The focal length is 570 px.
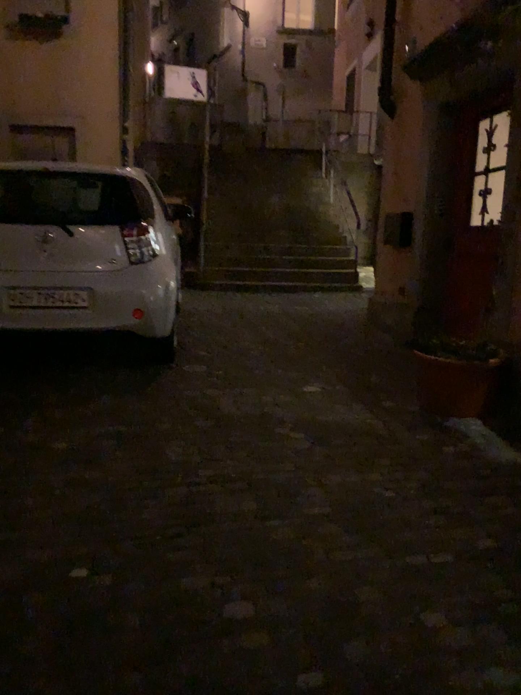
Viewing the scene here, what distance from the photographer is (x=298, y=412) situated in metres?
3.38

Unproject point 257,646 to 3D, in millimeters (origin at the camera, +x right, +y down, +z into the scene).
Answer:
(-5, 892, 1670)

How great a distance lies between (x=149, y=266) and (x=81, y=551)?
2.24 metres

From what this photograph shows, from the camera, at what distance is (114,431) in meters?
3.08

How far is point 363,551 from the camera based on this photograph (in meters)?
2.11

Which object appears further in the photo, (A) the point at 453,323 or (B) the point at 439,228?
(B) the point at 439,228

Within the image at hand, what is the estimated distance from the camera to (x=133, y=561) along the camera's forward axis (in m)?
2.02

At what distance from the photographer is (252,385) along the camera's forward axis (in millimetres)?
3797

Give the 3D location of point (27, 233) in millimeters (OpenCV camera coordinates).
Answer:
(-1517, -694, 3744)

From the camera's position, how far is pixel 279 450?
9.52ft

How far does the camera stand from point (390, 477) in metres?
2.65

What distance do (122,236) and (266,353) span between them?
1.41 meters

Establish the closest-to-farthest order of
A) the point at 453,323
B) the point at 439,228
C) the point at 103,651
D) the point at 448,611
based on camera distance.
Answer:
the point at 103,651, the point at 448,611, the point at 453,323, the point at 439,228

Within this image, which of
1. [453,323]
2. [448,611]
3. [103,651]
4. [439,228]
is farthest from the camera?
[439,228]

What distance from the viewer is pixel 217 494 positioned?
2.49 m

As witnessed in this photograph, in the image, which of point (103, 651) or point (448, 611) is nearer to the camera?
point (103, 651)

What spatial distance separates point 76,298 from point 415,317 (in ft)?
9.10

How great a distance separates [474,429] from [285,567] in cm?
165

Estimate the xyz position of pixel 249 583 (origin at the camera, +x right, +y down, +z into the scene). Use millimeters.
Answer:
(-33, 820, 1928)

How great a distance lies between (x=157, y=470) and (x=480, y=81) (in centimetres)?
339

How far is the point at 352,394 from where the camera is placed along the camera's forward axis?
3707 mm

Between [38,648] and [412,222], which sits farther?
[412,222]

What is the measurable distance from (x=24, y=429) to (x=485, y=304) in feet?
9.78
